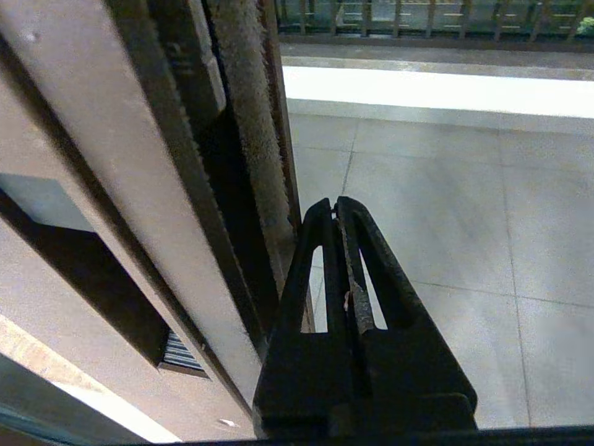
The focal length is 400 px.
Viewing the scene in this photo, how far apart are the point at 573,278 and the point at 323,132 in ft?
3.344

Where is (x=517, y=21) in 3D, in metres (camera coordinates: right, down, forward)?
(0.825, -0.751, 1.454)

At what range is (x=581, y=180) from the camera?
1328mm

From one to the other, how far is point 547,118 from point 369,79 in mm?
699

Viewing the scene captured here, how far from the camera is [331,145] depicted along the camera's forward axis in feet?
5.237

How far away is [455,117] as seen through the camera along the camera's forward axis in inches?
61.40

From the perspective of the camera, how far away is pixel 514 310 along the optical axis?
1106 mm

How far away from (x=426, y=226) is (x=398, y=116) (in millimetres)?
561

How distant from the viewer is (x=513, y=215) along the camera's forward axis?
1288mm

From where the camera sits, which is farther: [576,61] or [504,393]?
[576,61]

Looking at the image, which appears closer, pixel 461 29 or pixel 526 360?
pixel 526 360

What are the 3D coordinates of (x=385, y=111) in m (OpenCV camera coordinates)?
(0.373, -0.469, 1.658)

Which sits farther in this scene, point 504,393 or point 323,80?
point 323,80

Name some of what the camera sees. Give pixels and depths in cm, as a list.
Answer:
- railing (459, 18): 150.4 cm

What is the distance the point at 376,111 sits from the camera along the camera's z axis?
1667mm

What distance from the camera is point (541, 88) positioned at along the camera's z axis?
1443mm

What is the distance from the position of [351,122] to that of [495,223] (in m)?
0.695

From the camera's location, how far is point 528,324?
108.1 centimetres
